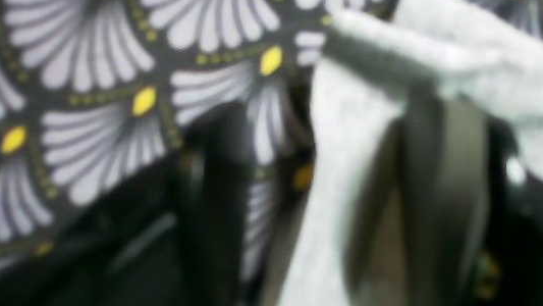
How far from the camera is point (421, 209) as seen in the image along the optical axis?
9.2cm

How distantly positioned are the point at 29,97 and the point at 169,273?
0.061 meters

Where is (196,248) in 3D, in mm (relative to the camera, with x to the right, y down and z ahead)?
(-12, 16, 92)

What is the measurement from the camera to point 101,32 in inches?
5.02

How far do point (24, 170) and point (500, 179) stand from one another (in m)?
0.099

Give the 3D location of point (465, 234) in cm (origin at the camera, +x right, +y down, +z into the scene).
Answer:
(3.2, 1.3, 8.7)

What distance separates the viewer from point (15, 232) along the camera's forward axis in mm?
126

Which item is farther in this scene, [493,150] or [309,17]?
[309,17]

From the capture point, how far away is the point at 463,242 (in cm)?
8.7

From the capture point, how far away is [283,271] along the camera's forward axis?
0.112 metres

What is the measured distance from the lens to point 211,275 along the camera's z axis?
97 mm

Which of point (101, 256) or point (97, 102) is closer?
point (101, 256)

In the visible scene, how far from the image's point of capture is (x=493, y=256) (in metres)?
0.085

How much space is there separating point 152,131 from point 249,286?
0.040 m

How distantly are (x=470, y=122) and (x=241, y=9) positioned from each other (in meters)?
0.060

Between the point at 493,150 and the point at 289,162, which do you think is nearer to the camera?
the point at 493,150

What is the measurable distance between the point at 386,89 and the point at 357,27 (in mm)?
15

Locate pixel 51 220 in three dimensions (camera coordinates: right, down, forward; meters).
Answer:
(-0.047, 0.015, 0.126)

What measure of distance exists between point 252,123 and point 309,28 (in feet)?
0.081

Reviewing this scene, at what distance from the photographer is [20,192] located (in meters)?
0.127

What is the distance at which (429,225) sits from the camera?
0.091 metres
